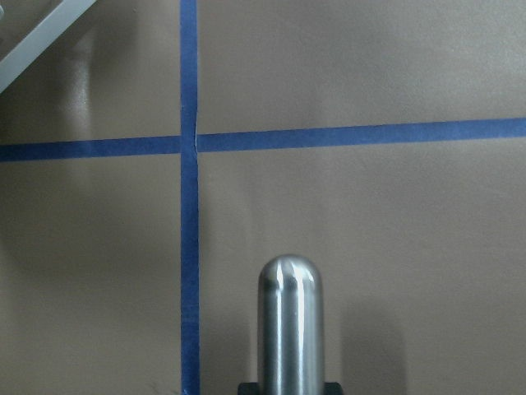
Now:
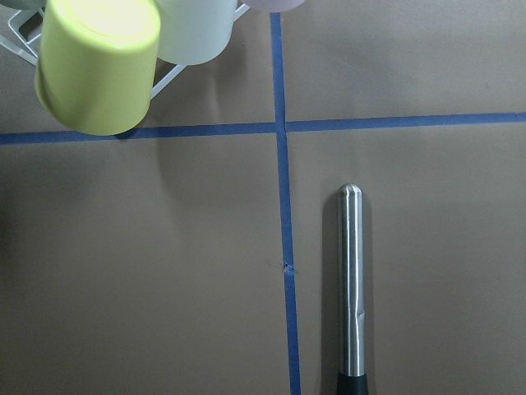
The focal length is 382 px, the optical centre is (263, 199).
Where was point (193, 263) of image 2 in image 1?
[30, 377]
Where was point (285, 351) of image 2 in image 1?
out of view
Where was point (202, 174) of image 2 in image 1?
[55, 223]
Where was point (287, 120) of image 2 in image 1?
[199, 132]
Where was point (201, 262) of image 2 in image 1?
[43, 376]
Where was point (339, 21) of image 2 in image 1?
out of view
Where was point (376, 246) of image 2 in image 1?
[360, 373]
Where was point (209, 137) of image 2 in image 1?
[70, 162]
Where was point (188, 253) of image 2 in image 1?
[23, 359]
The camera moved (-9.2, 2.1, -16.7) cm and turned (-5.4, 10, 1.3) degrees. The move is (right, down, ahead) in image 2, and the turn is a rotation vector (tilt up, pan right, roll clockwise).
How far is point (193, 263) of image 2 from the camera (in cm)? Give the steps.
Match in image 1: (30, 377)
Lens distortion: small
Without the rotation = (30, 377) rotated by (5.4, -10, -1.3) degrees = (-56, 361)
Shift in x = -56 − 193 = -249 px
Pixels from centre = -56 − 263 = -319 px
Depth = (focal length × move right − pixels from centre × move ahead) / shift = (382 × (-9.2) − (-319) × (-16.7)) / (-249) = (-3514.4 − 5327.3) / (-249) = -8841.7 / (-249) = 35.5 cm
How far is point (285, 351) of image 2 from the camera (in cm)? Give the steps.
Match in image 1: out of view, so can't triangulate
Depth by eye ≈ 36.0 cm
